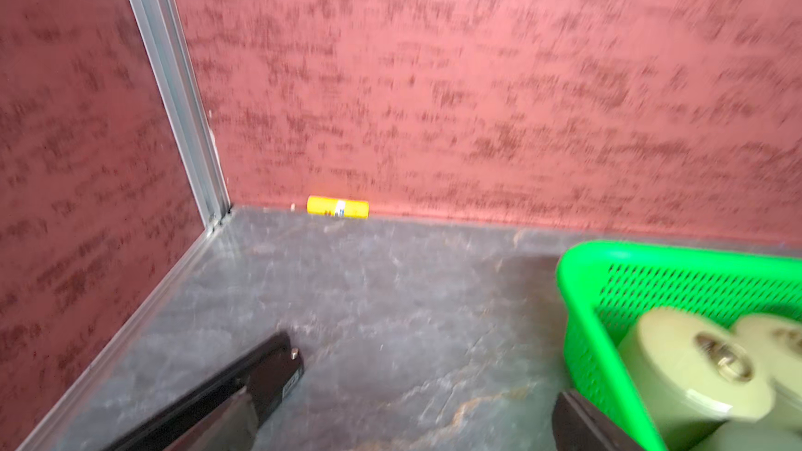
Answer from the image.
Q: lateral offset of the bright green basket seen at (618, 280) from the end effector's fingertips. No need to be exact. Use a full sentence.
Lining my fingers up with the bright green basket takes a sideways move of 8 in to the right.

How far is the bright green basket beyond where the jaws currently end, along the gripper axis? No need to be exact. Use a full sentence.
Along the gripper's pointing direction, the bright green basket lies ahead of the fingertips by 8 in.

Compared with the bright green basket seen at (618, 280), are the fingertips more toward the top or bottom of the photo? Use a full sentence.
The fingertips are closer to the bottom edge than the bright green basket seen at (618, 280).

